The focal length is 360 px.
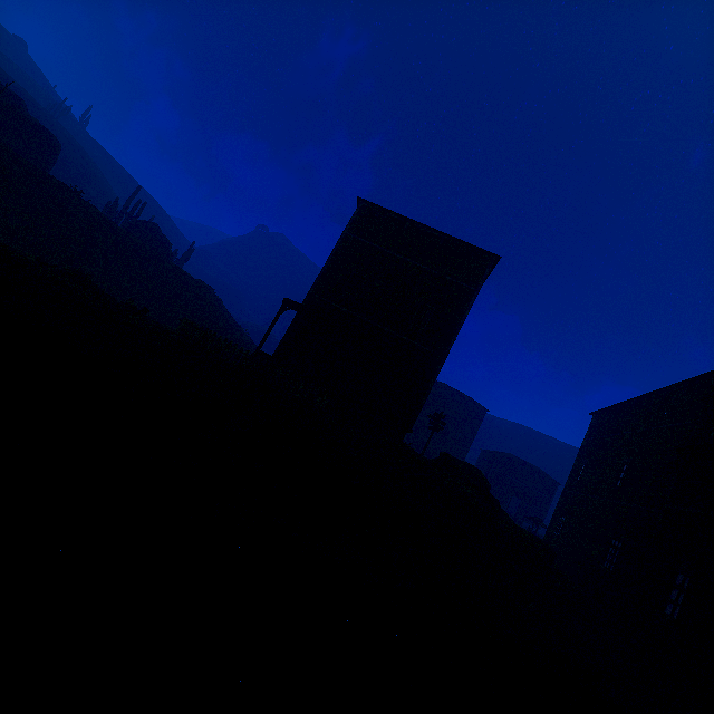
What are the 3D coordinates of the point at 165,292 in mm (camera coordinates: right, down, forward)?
(-16003, -5365, 29859)

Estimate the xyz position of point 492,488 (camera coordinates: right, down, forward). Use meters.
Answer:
(17.18, 16.62, 45.25)

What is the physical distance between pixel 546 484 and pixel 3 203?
55.8m

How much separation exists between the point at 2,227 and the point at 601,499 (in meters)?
35.6

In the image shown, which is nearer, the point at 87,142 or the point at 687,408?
the point at 687,408

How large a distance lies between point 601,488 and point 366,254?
18604mm

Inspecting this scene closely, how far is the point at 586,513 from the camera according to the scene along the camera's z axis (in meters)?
20.5

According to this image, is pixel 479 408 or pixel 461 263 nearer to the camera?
pixel 461 263

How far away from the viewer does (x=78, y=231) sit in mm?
23406

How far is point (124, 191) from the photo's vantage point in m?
78.9

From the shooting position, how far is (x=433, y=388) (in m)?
45.0

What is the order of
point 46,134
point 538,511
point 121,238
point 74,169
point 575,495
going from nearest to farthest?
1. point 575,495
2. point 121,238
3. point 46,134
4. point 538,511
5. point 74,169

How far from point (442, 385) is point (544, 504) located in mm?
19469

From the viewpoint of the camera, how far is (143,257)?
30.2 metres

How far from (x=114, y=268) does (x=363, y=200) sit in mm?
19210

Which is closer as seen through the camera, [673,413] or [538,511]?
[673,413]

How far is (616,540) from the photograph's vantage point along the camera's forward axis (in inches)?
652

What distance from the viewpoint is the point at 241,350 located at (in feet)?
43.0

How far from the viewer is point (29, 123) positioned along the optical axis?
94.5 feet

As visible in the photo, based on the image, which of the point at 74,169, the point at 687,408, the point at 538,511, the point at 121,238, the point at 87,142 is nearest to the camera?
the point at 687,408

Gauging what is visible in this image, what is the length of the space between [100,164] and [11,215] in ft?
226

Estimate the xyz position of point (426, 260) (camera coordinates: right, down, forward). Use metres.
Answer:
(3.75, -5.19, 19.20)

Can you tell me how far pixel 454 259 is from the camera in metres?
19.1
